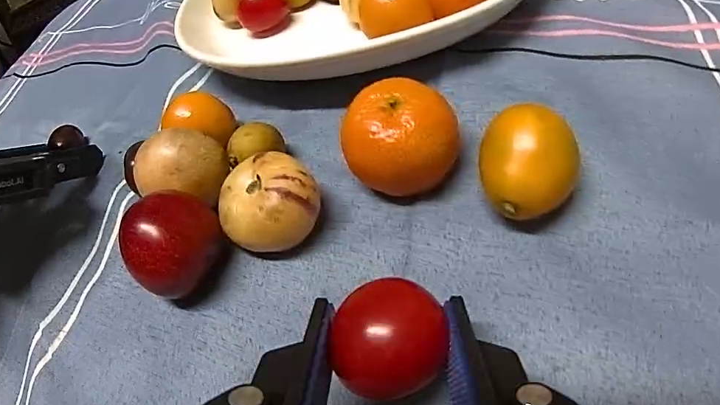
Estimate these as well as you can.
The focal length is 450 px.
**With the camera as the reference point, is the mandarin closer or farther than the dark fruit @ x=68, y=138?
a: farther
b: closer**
b

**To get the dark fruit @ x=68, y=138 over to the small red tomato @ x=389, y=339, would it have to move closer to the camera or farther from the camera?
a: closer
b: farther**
a

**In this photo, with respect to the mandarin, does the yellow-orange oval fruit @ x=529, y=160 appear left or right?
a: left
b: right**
b

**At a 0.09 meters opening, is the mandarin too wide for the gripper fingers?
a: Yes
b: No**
b

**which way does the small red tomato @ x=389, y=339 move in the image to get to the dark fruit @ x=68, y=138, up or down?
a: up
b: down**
a

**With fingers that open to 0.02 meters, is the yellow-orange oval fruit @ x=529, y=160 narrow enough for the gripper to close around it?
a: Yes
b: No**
b

